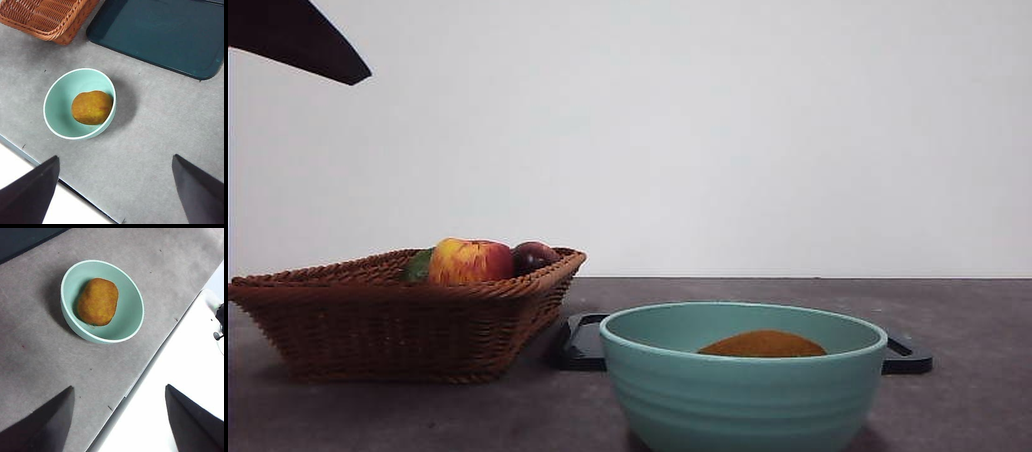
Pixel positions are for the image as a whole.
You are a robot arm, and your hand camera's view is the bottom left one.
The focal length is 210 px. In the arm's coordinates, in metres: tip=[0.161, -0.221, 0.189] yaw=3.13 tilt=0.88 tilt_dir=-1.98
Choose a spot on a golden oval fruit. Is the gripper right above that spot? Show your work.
Golden oval fruit: at (99, 301)
Where the gripper would land: (63, 416)
Gap right in the picture ≈ 0.021 m
Gap up in the picture ≈ 0.143 m
Picture right, in the arm's axes = (cos(yaw), sin(yaw)) = (cos(3.13), sin(3.13)) = (-1.000, 0.012)
Picture up, in the arm's axes = (-sin(yaw), cos(yaw)) = (-0.012, -1.000)
Move = gap right * picture right + gap up * picture up = 0.021 * (-1.000, 0.012) + 0.143 * (-0.012, -1.000) = (-0.023, -0.143) m
New position = tip + move = (0.161, -0.221) + (-0.023, -0.143) = (0.138, -0.364) m
Distance to move = sqrt((-0.023)^2 + (-0.143)^2) = 0.145 m
Lined up (within 0.02 m)? 0.145 >= 0.02, so no
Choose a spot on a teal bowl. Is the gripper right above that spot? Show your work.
Teal bowl: at (131, 309)
Where the gripper would land: (63, 416)
Gap right in the picture ≈ 0.077 m
Gap up in the picture ≈ 0.152 m
Picture right, in the arm's axes = (cos(yaw), sin(yaw)) = (cos(3.13), sin(3.13)) = (-1.000, 0.012)
Picture up, in the arm's axes = (-sin(yaw), cos(yaw)) = (-0.012, -1.000)
Move = gap right * picture right + gap up * picture up = 0.077 * (-1.000, 0.012) + 0.152 * (-0.012, -1.000) = (-0.079, -0.151) m
New position = tip + move = (0.161, -0.221) + (-0.079, -0.151) = (0.082, -0.372) m
Distance to move = sqrt((-0.079)^2 + (-0.151)^2) = 0.170 m
Lined up (within 0.02 m)? 0.170 >= 0.02, so no
